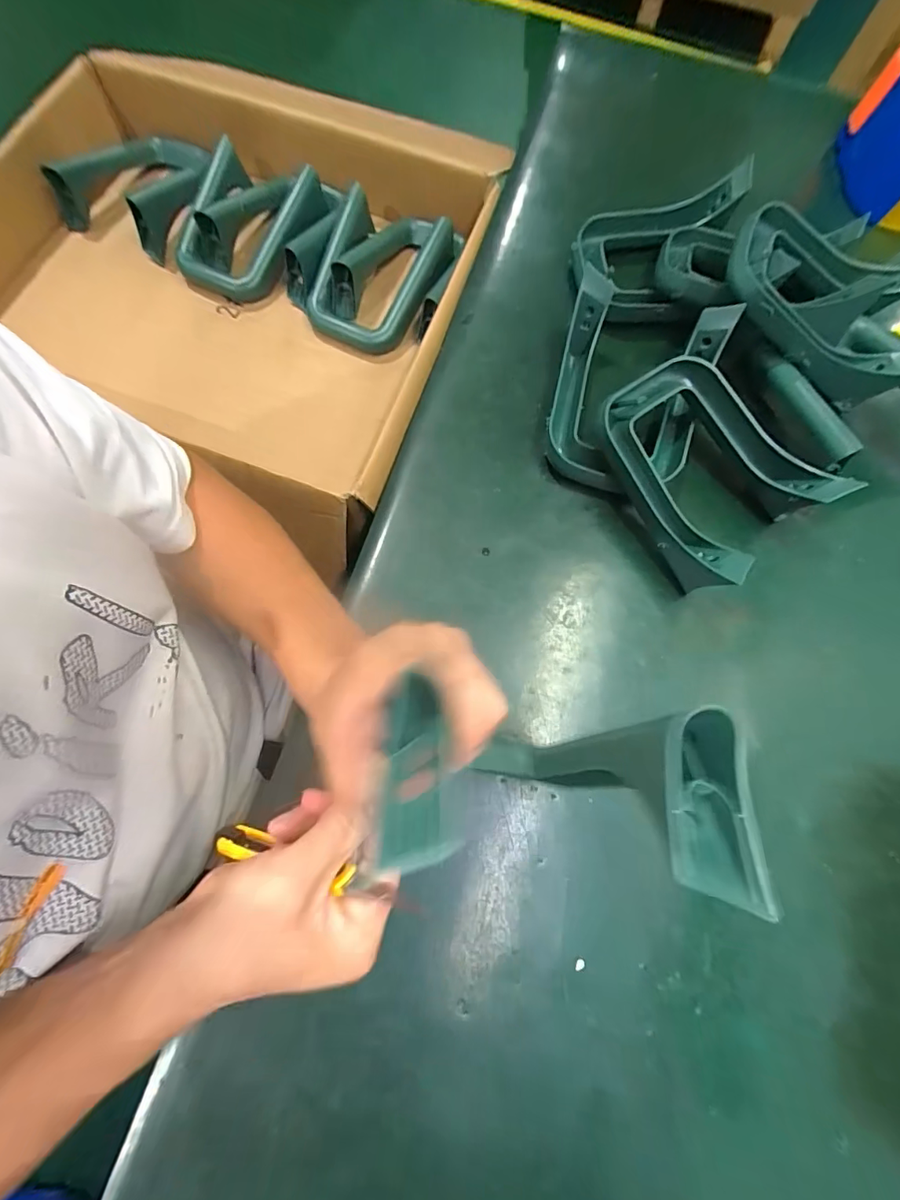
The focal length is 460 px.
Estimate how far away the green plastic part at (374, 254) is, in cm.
48.7
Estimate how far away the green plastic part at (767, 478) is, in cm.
35.9
